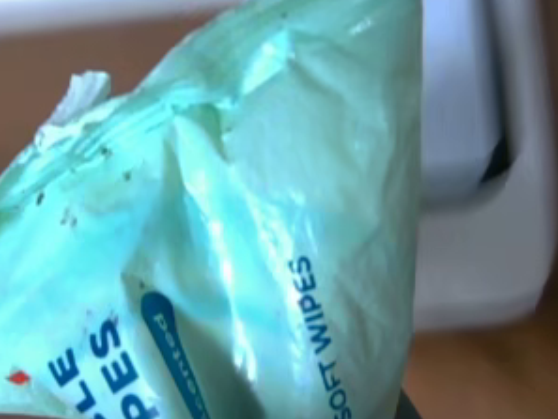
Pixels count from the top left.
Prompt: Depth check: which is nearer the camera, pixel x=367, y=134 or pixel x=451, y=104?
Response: Pixel x=367, y=134

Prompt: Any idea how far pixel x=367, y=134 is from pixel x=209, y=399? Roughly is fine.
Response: 4 cm

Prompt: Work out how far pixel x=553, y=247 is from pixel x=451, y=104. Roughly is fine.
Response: 7 cm

